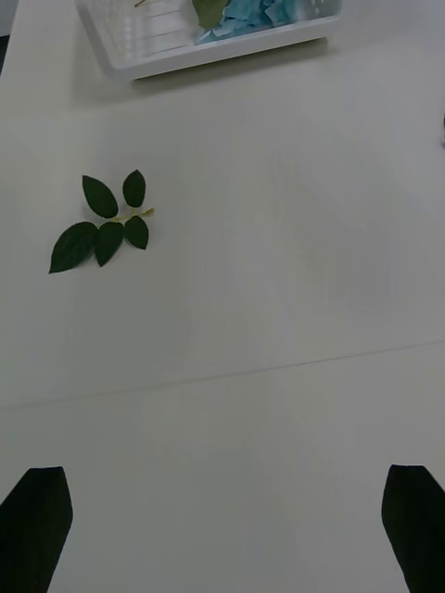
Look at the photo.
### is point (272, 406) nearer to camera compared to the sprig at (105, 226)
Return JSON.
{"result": true}

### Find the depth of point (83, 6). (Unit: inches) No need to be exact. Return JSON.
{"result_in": 19}

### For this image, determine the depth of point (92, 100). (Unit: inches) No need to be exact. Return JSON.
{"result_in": 22}

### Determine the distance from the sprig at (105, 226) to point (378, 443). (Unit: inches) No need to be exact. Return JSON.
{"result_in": 14}

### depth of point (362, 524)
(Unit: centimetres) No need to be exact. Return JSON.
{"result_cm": 28}

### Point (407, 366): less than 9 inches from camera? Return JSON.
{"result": false}

